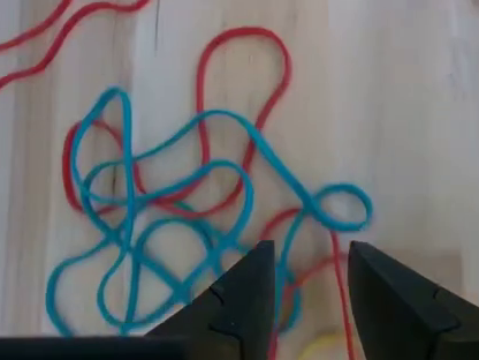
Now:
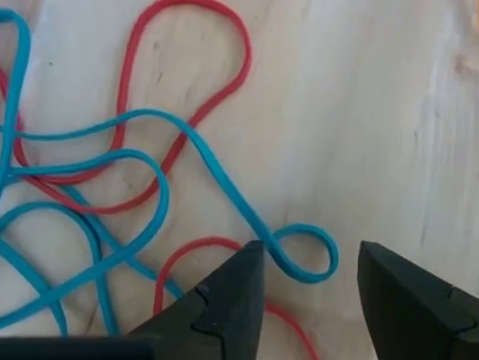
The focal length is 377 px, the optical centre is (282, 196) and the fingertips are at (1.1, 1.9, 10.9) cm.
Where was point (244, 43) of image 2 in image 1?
[283, 53]
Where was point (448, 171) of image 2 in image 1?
out of view
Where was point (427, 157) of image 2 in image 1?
[467, 93]
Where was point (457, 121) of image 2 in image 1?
out of view
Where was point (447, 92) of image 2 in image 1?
[471, 30]
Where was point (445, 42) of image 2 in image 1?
out of view
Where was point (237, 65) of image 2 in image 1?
[281, 71]
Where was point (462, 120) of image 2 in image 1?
out of view
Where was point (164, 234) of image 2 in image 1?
[253, 218]
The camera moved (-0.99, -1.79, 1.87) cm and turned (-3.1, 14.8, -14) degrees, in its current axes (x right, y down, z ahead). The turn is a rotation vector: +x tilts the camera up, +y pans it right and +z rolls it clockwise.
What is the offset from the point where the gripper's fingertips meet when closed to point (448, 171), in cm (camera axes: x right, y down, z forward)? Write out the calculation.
In image 1: out of view, so can't triangulate
Depth by eye ≈ 12.1 cm
Right of the camera = (x - centre x) * depth / focal length = (448 - 282) * 12.1 / 377 = 5.3 cm
Down from the camera = (y - centre y) * depth / focal length = (171 - 196) * 12.1 / 377 = -0.8 cm
Offset = (right, down, depth) - fingertips = (5.3, -0.8, 12.1) - (1.1, 1.9, 10.9) = (4.2, -2.7, 1.2) cm
Between the fingers? no
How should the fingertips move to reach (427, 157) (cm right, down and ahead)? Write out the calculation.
In image 1: (467, 93)
Lens distortion: small
Corrected for the turn = (467, 93) rotated by (3.1, -14.8, 14) degrees = (379, 114)
Disparity in x = 379 - 427 = -48 px
Pixels from centre = 379 - 282 = 97 px
Depth = (focal length * move right - pixels from centre * move ahead) / disparity = (377 * (-0.99) - 97 * 1.87) / (-48) = (-373.23 - 181.39) / (-48) = -554.62 / (-48) = 11.6 cm
Right of the camera = (x - centre x) * depth / focal length = (427 - 282) * 11.6 / 377 = 4.5 cm
Down from the camera = (y - centre y) * depth / focal length = (157 - 196) * 11.6 / 377 = -1.2 cm
Offset = (right, down, depth) - fingertips = (4.5, -1.2, 11.6) - (1.1, 1.9, 10.9) = (3.4, -3.1, 0.7) cm
Between the fingers? no
